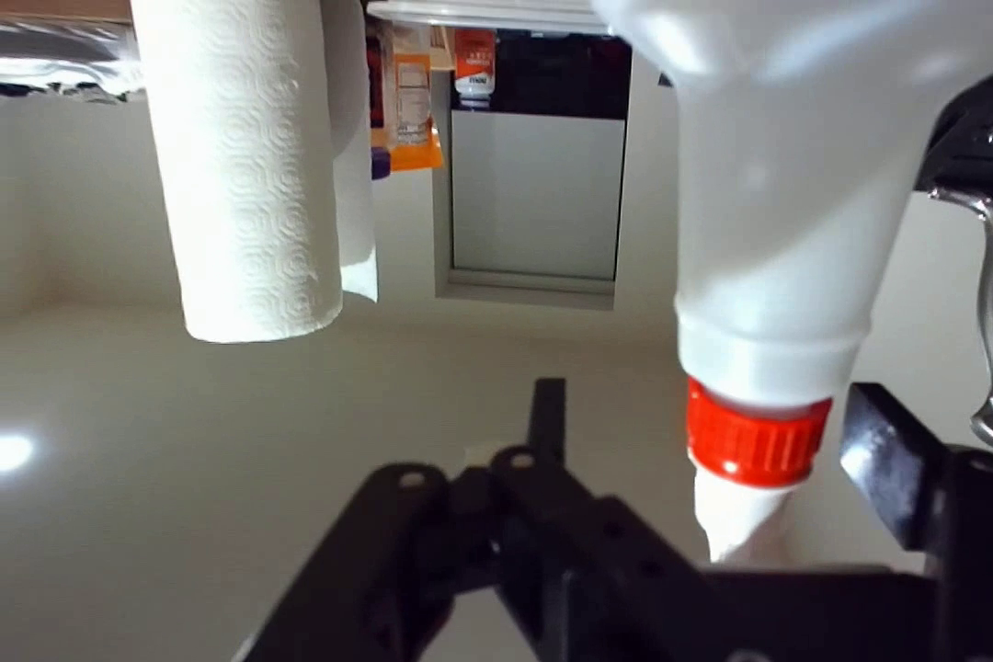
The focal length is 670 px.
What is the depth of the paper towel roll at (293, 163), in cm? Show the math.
Physical size ≈ 17.8 cm
Opposite edges: (160, 173), (368, 159)
Size in pixels = √((368 − 160)² + (173 − 159)²) = 208 px
Distance = focal length × physical size / size in pixels = 670 × 17.8 / 208 = 57.3 cm
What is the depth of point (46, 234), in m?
4.04
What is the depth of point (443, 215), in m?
4.63
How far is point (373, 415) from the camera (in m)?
3.81
